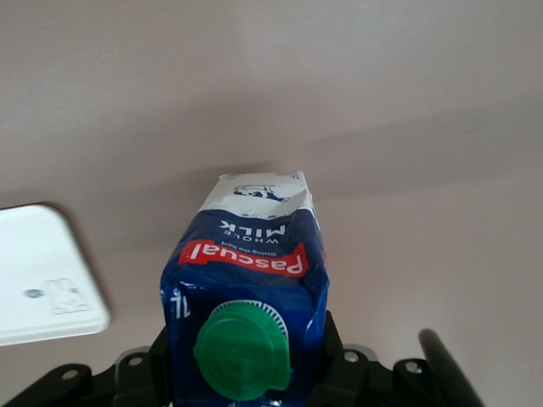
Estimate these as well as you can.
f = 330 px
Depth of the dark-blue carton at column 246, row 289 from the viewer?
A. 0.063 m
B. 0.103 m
B
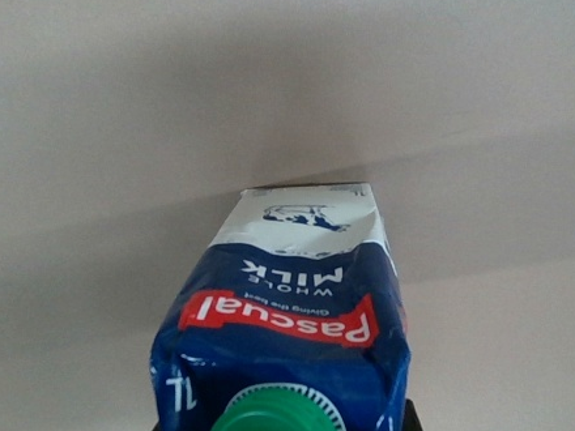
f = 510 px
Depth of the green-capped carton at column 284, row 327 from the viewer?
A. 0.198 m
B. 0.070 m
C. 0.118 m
C
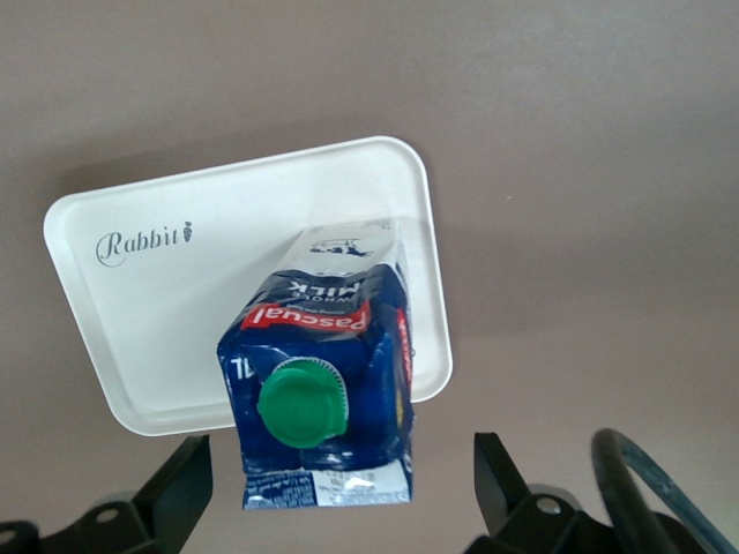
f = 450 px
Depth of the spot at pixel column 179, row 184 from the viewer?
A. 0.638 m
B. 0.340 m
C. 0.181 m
B
